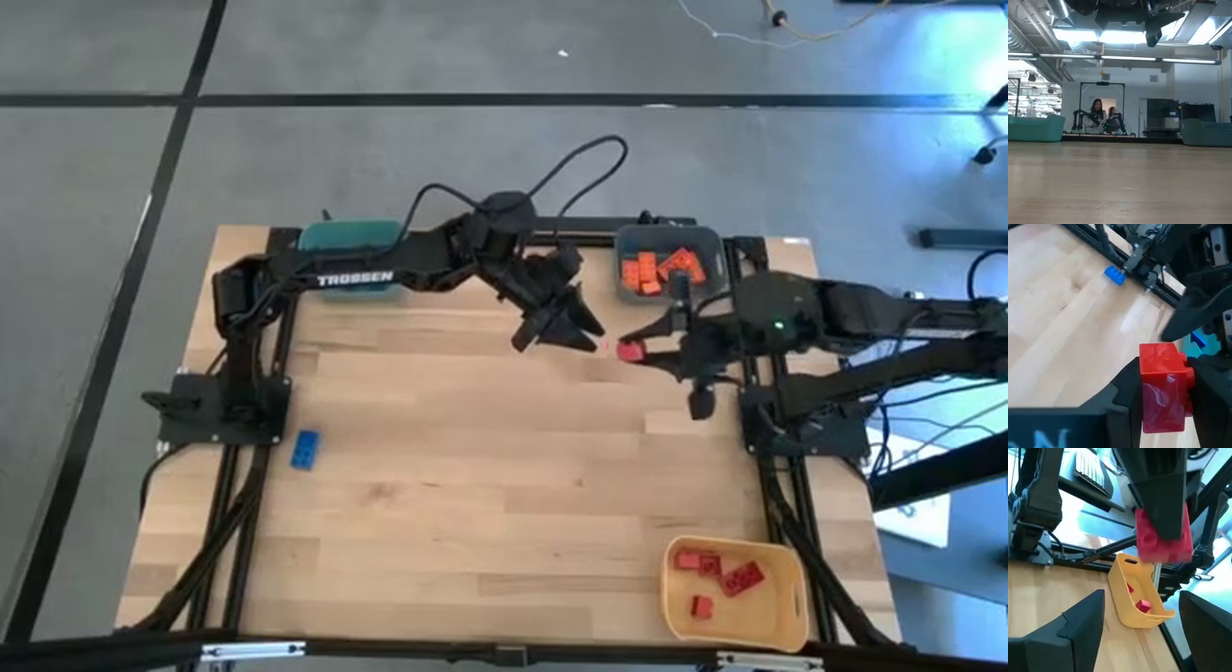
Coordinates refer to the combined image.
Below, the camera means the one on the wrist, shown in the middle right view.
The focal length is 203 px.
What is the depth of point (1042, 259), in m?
0.532
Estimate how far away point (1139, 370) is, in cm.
8.9
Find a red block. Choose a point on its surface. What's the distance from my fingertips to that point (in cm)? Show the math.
Where the fingertips would meet: at (1161, 368), depth ≈ 10.9 cm
Red block: at (1161, 382), depth ≈ 8.8 cm
Ahead = object depth − fingertip depth = 8.8 − 10.9 = -2.1 cm
Right of the fingertips ≈ -0.2 cm
Down from the fingertips ≈ 0.2 cm
Distance = √(ahead² + right² + down²) = √((-2.1)² + (-0.2)² + 0.2²) = 2.1 cm
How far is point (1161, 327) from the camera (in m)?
0.656
